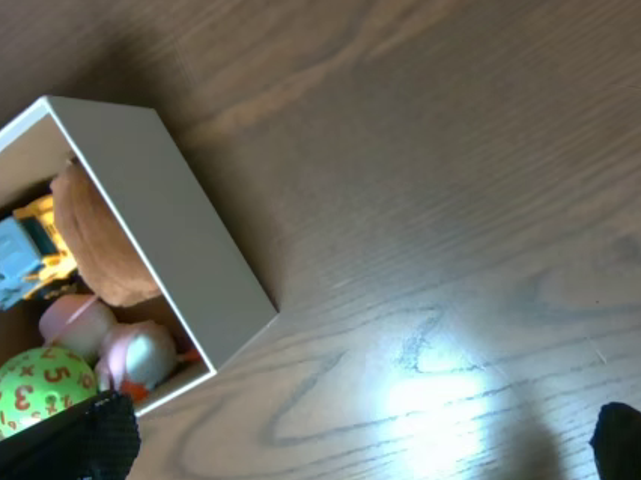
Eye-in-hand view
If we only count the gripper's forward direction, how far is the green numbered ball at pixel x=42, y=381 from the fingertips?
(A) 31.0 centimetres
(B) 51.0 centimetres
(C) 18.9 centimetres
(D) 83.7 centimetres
C

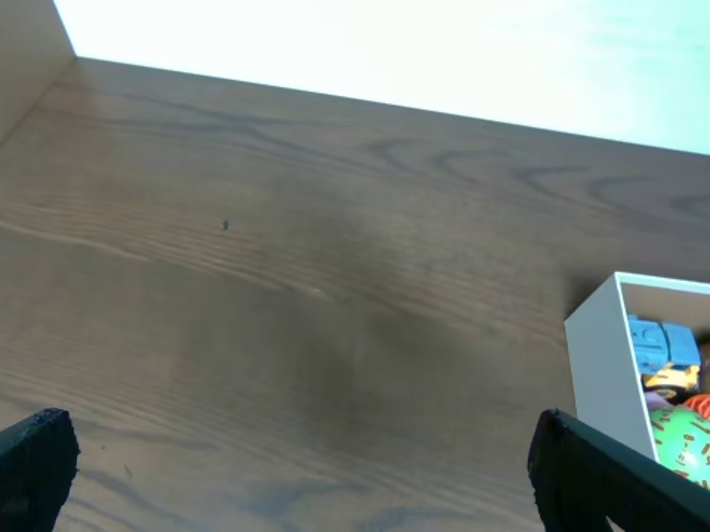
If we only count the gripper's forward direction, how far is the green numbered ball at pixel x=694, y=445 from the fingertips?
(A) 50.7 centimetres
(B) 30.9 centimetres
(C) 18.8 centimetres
C

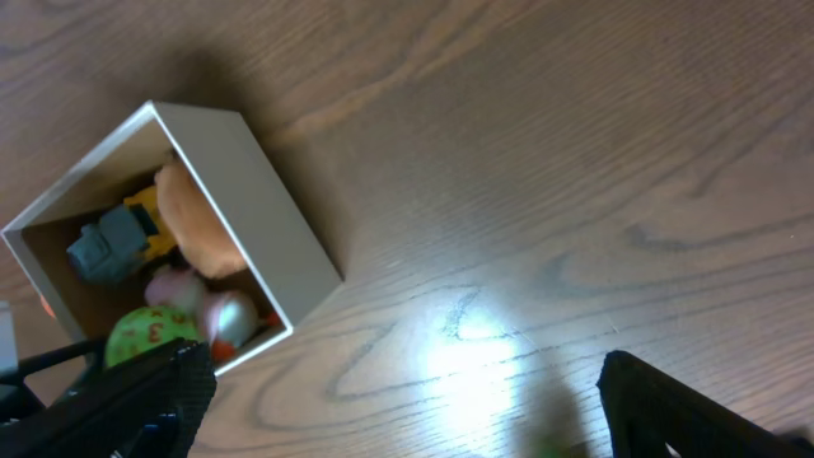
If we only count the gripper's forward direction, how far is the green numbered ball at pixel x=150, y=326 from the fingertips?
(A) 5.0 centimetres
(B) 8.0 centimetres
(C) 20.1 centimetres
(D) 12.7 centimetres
C

